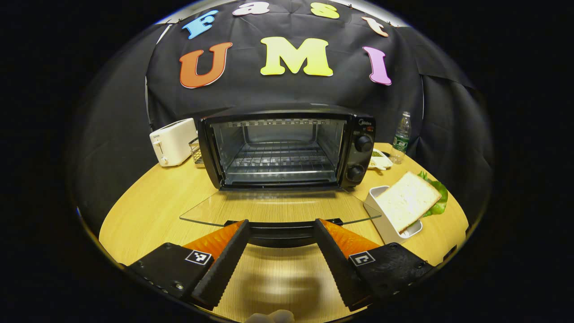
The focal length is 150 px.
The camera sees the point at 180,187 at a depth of 31.3 centimetres.
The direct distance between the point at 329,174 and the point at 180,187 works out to 38.8 centimetres.
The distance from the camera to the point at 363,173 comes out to 25.3 centimetres.
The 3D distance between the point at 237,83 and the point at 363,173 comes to 62.7 centimetres.
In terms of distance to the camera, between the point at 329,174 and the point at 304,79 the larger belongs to the point at 304,79.
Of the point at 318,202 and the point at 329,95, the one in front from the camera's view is the point at 318,202.
